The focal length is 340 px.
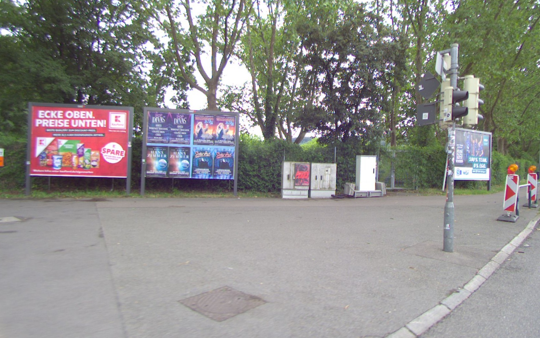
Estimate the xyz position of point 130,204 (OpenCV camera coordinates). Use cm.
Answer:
(-444, 109, 1111)

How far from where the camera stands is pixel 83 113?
44.8 ft

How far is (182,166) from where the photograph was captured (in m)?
14.0

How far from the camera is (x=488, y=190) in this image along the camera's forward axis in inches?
714

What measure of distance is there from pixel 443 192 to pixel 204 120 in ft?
39.9

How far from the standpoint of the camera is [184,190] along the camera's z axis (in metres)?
15.3

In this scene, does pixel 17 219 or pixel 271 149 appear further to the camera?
pixel 271 149

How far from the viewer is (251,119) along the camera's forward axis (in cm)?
3055

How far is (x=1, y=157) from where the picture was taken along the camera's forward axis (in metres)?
14.6

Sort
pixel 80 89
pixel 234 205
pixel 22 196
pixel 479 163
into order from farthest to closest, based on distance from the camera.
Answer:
pixel 80 89 → pixel 479 163 → pixel 22 196 → pixel 234 205

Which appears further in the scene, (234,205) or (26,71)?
(26,71)

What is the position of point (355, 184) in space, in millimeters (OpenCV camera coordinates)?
(3650, 618, 14257)

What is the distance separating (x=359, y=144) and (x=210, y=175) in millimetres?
7291

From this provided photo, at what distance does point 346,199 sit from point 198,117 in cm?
684

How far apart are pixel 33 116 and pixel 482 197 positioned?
18.9 metres

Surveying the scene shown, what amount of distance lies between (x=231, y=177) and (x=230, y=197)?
998 millimetres

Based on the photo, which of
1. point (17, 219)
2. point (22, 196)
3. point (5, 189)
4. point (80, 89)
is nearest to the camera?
point (17, 219)

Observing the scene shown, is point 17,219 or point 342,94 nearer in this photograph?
point 17,219

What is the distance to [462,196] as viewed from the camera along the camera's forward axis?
600 inches

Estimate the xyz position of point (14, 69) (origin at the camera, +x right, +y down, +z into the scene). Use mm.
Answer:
(-17483, -6555, 24093)

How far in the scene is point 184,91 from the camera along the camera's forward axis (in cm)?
3902

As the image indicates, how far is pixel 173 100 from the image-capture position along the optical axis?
1521 inches

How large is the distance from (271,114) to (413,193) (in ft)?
38.8
